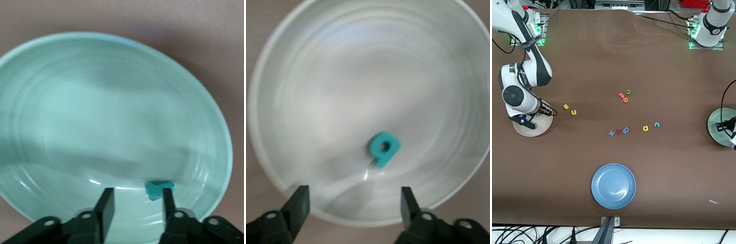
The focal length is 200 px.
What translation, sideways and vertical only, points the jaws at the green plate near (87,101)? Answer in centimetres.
left: 3.8, then up: 8.0
